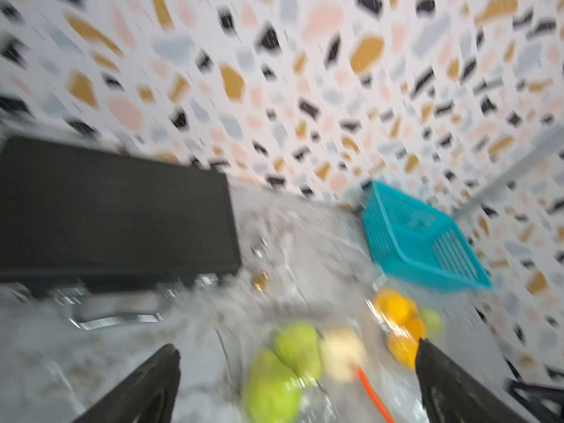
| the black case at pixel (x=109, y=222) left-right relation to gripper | left |
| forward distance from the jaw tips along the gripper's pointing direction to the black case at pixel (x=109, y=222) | 207 millimeters |
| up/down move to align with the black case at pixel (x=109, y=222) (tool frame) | down by 52 millimeters |
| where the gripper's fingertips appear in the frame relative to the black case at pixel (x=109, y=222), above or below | below |
